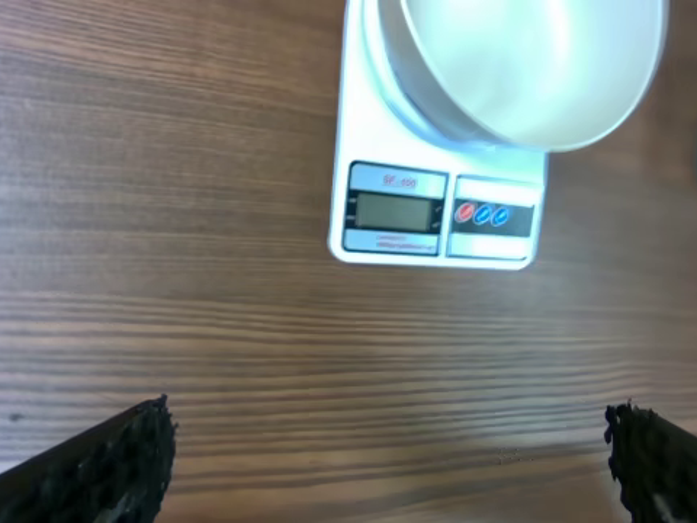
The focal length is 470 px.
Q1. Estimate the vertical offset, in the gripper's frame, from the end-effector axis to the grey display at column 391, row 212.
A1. down by 1.2 in

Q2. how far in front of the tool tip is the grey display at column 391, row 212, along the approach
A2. 8.2 in

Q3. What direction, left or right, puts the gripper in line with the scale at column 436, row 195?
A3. right

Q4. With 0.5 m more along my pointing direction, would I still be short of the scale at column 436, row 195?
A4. nope

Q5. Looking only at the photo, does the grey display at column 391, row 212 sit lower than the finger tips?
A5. nope

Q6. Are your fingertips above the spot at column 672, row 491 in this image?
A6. yep

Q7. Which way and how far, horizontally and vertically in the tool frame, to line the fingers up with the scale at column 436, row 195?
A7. right by 0.8 in and down by 0.9 in

